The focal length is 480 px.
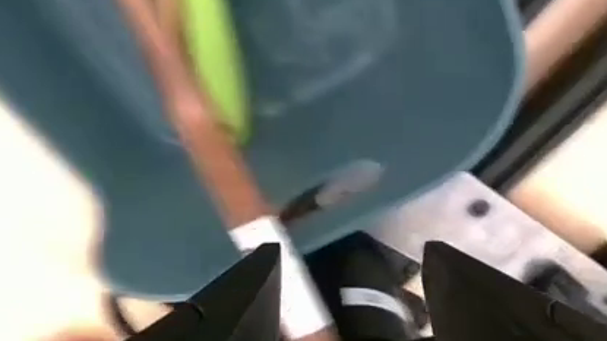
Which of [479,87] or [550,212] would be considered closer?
[479,87]

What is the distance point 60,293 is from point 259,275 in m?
0.226

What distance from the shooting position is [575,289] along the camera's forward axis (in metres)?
0.261

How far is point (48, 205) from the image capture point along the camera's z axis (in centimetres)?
23.0

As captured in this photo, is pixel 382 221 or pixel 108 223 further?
pixel 382 221

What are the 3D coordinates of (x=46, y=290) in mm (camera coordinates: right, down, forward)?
(-143, 67, 260)

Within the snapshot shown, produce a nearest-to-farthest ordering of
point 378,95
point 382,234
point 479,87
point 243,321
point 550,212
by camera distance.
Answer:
point 243,321, point 479,87, point 378,95, point 382,234, point 550,212

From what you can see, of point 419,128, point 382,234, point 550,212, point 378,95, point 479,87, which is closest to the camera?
point 479,87

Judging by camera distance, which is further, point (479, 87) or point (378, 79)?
point (378, 79)

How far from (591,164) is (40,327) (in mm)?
323

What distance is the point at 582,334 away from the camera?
0.206 ft

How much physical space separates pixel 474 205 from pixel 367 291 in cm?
8.0

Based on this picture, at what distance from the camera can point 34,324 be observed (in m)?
0.274

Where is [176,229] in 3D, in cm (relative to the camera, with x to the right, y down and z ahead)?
(-4.7, 2.2, 17.5)

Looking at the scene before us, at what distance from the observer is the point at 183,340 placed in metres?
0.061

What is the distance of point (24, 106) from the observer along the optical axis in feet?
0.508

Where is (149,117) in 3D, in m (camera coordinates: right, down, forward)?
(-0.067, -0.023, 0.207)

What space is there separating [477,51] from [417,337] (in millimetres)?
104

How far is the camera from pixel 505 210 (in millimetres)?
236

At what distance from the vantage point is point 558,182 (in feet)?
0.819

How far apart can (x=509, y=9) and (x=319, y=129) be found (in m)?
0.095

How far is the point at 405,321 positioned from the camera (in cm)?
17.8
